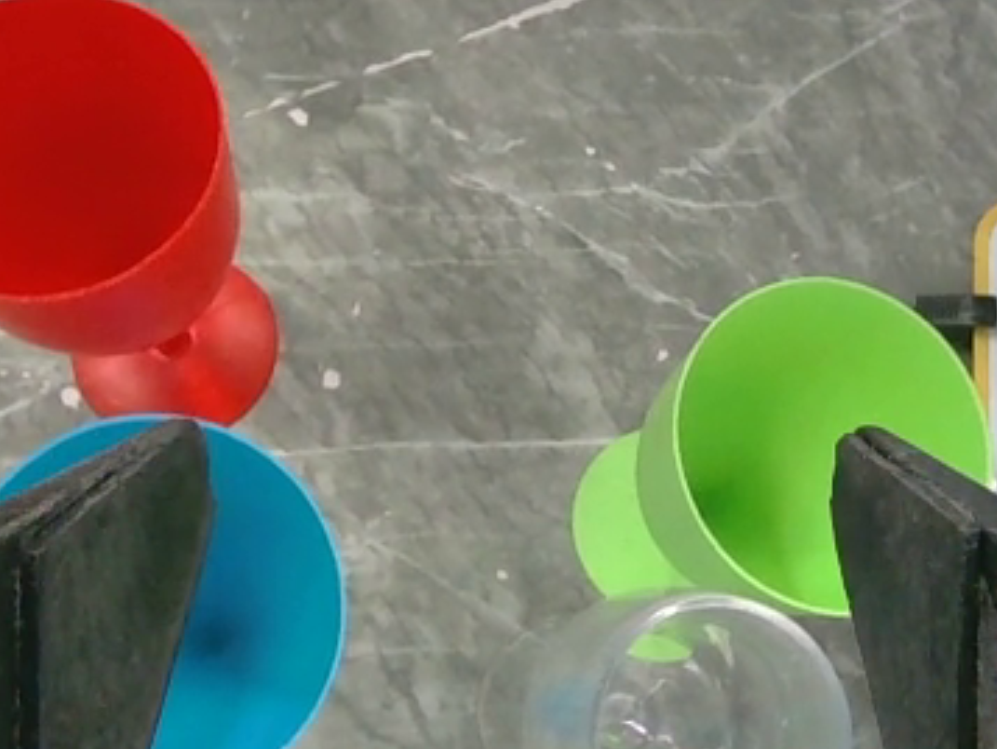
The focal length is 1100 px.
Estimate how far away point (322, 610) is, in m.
0.250
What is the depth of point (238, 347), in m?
0.410
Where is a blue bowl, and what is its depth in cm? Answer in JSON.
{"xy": [258, 658], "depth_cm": 30.2}
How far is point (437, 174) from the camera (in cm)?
45.1
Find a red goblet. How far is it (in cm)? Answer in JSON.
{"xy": [43, 160], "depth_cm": 30.9}
